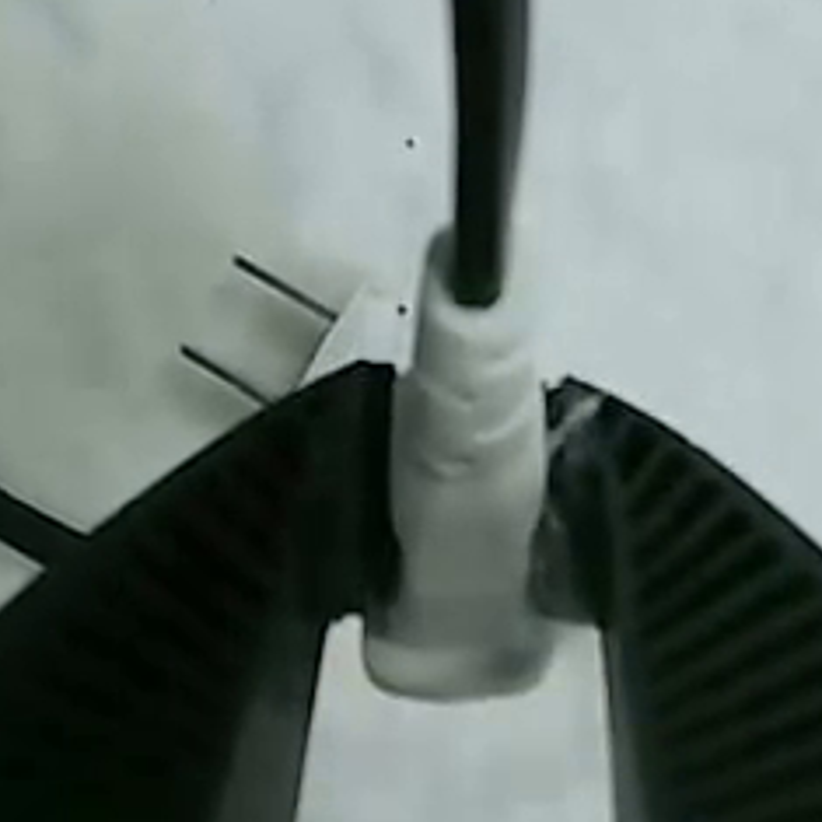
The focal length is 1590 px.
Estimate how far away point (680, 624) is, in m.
0.103
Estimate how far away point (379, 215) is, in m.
0.198
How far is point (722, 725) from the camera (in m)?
0.094
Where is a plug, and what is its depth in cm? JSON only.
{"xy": [449, 568], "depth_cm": 12.4}
